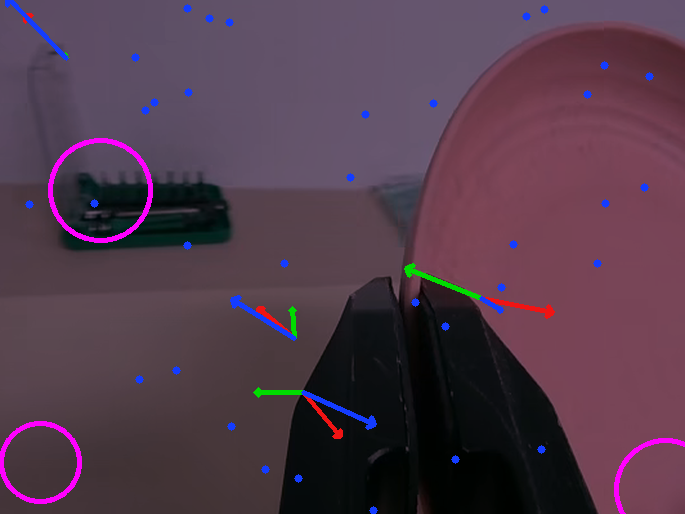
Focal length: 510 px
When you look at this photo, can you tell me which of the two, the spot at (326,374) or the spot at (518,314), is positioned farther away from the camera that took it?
the spot at (518,314)
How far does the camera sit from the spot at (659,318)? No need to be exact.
148 millimetres
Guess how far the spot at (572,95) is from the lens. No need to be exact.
150 millimetres
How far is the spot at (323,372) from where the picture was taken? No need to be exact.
70 millimetres
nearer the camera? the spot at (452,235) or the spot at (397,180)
the spot at (452,235)
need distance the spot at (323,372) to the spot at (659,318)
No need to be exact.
125 millimetres
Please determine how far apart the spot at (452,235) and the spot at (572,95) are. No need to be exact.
67 millimetres
